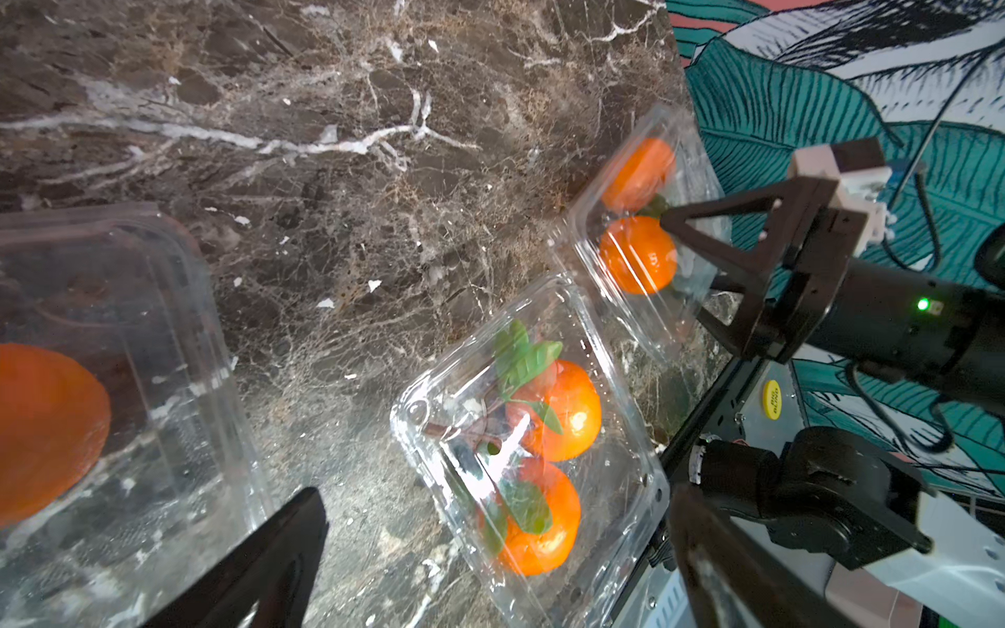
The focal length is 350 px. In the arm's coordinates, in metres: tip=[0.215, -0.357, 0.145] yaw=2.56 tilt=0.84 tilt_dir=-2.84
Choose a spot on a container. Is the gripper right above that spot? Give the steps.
Container: pixel (106, 297)
Where the gripper would land: (362, 428)
Gap right in the picture ~ -0.107 m
Gap up in the picture ~ 0.060 m
Picture right, in the arm's axes = (cos(yaw), sin(yaw)) = (cos(2.56), sin(2.56)) = (-0.836, 0.549)
Picture up, in the arm's axes = (-sin(yaw), cos(yaw)) = (-0.549, -0.836)
Move = gap right * picture right + gap up * picture up = -0.107 * (-0.836, 0.549) + 0.060 * (-0.549, -0.836) = (0.057, -0.109) m
New position = tip + move = (0.215, -0.357) + (0.057, -0.109) = (0.272, -0.466) m
Length of the move = sqrt(0.057**2 + (-0.109)**2) = 0.123 m
Lined up (within 0.02 m)? 0.123 >= 0.02, so no
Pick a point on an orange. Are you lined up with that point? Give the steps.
Orange: pixel (650, 271)
Where the gripper would land: (362, 428)
Gap right in the picture ~ 0.188 m
Gap up in the picture ~ 0.097 m
Picture right, in the arm's axes = (cos(yaw), sin(yaw)) = (cos(2.56), sin(2.56)) = (-0.836, 0.549)
Picture up, in the arm's axes = (-sin(yaw), cos(yaw)) = (-0.549, -0.836)
Move = gap right * picture right + gap up * picture up = 0.188 * (-0.836, 0.549) + 0.097 * (-0.549, -0.836) = (-0.210, 0.022) m
New position = tip + move = (0.215, -0.357) + (-0.210, 0.022) = (0.005, -0.335) m
Length of the move = sqrt((-0.210)**2 + 0.022**2) = 0.211 m
Lined up (within 0.02 m)? 0.211 >= 0.02, so no
